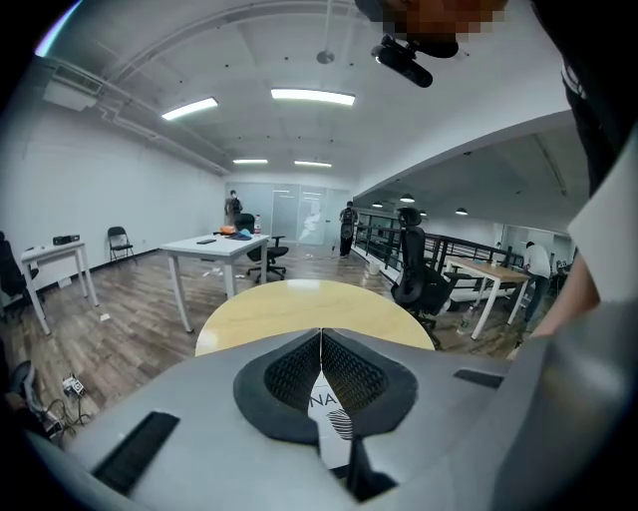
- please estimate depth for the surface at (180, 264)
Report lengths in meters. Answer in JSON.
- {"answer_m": 2.331}
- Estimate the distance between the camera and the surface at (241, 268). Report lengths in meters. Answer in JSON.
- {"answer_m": 2.625}
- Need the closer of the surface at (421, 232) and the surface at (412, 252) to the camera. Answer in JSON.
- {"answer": "surface at (421, 232)"}
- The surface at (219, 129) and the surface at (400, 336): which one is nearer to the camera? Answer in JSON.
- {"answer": "surface at (400, 336)"}
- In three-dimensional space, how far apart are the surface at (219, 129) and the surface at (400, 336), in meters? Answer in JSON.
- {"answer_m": 6.042}
